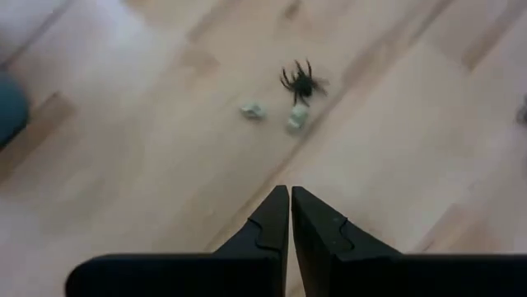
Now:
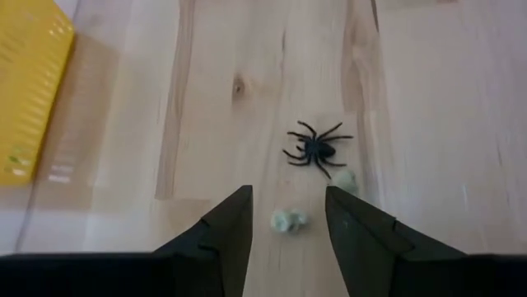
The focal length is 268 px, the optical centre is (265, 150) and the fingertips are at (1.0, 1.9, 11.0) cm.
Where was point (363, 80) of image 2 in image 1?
[368, 68]
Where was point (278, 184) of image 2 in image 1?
[264, 86]
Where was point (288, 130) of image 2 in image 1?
[296, 59]
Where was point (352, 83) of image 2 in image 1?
[358, 66]
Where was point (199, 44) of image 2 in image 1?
out of view
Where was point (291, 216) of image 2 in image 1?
[255, 107]
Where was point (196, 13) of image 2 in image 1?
out of view
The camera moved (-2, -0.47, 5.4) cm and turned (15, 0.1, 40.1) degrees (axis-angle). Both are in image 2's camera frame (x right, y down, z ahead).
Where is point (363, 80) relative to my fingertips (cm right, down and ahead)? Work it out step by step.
In image 1: (368, 68)
Lens distortion: small
Without the rotation = (368, 68) rotated by (-15, -0.1, -40.1) degrees = (311, 93)
Shift in x = 311 - 363 = -52 px
Pixels from centre = 311 - 265 = 46 px
Depth = (focal length · move right - pixels from centre · move ahead) / shift = (268 · (-2) - 46 · 5.4) / (-52) = (-536 - 248.4) / (-52) = -784.4 / (-52) = 15.1 cm
Right of the camera = (x - centre x) · depth / focal length = (363 - 265) · 15.1 / 268 = 5.5 cm
Down from the camera = (y - centre y) · depth / focal length = (80 - 150) · 15.1 / 268 = -3.9 cm
Offset = (right, down, depth) - fingertips = (5.5, -3.9, 15.1) - (1.0, 1.9, 11.0) = (4.5, -5.8, 4.1) cm
Is that point where the fingertips would close? no
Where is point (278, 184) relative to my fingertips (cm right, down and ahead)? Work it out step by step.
In image 1: (264, 86)
Lens distortion: small
Without the rotation = (264, 86) rotated by (-15, -0.1, -40.1) degrees = (247, 167)
Shift in x = 247 - 278 = -31 px
Pixels from centre = 247 - 265 = -18 px
Depth = (focal length · move right - pixels from centre · move ahead) / shift = (268 · (-2) - (-18) · 5.4) / (-31) = (-536 - (-97.2)) / (-31) = -438.8 / (-31) = 14.2 cm
Right of the camera = (x - centre x) · depth / focal length = (278 - 265) · 14.2 / 268 = 0.7 cm
Down from the camera = (y - centre y) · depth / focal length = (184 - 150) · 14.2 / 268 = 1.8 cm
Offset = (right, down, depth) - fingertips = (0.7, 1.8, 14.2) - (1.0, 1.9, 11.0) = (-0.3, -0.1, 3.2) cm
Is that point where the fingertips would close? no
